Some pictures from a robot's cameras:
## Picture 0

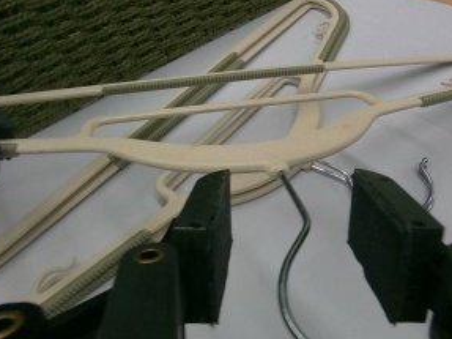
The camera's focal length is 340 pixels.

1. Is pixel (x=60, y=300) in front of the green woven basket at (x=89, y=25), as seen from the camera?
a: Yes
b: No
a
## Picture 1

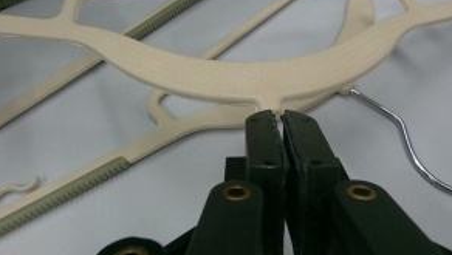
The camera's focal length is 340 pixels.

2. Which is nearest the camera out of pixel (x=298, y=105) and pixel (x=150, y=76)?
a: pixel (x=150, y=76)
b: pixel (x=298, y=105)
a
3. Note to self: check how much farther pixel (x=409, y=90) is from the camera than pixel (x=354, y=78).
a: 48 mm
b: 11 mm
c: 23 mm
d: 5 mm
a
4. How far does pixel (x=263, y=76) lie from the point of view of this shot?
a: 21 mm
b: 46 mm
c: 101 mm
c
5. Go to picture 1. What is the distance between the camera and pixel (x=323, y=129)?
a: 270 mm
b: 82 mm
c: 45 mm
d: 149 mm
d
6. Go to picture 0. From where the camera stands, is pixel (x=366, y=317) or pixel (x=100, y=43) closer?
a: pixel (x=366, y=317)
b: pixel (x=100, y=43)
a
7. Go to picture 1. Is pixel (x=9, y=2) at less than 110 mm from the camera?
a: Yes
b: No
b
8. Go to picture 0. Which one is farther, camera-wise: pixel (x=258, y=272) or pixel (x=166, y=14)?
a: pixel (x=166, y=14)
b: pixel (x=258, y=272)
a
